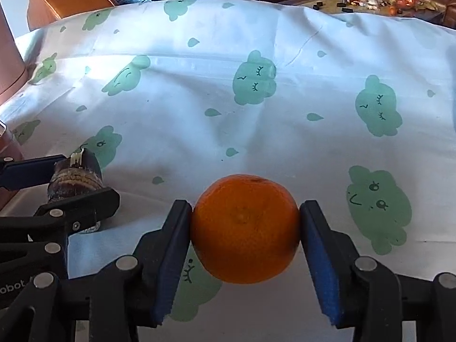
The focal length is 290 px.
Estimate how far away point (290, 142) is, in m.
0.214
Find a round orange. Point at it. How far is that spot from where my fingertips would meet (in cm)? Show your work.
Where the fingertips would meet: at (246, 212), depth ≈ 12.9 cm
Round orange: at (244, 224), depth ≈ 10.1 cm
Ahead = object depth - fingertip depth = 10.1 - 12.9 = -2.8 cm
Right of the fingertips ≈ -0.1 cm
Down from the fingertips ≈ -0.3 cm
Distance = √(ahead² + right² + down²) = √((-2.8)² + (-0.1)² + (-0.3)²) = 2.8 cm
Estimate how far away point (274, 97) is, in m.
0.263
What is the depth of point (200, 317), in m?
0.120
